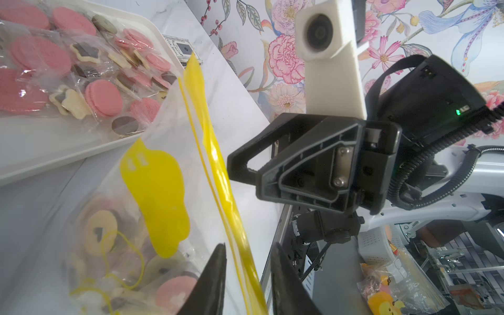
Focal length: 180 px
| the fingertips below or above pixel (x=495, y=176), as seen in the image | below |
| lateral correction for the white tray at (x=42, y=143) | left 214 millimetres |
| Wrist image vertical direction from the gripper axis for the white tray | up |
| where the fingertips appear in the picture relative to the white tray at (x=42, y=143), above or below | below |
